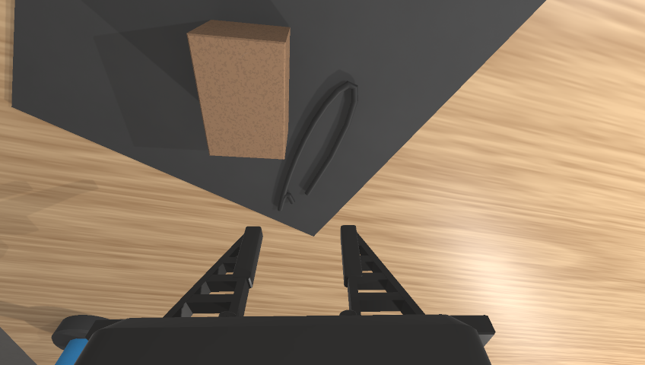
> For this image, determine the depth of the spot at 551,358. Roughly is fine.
Estimated at 58 centimetres.
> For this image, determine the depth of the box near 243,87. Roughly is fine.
Estimated at 16 centimetres.
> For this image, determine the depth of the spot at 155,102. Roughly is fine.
Estimated at 21 centimetres.
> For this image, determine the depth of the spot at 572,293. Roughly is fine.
Estimated at 41 centimetres.
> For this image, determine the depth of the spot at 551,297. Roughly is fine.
Estimated at 42 centimetres.
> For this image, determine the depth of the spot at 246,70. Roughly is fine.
Estimated at 15 centimetres.
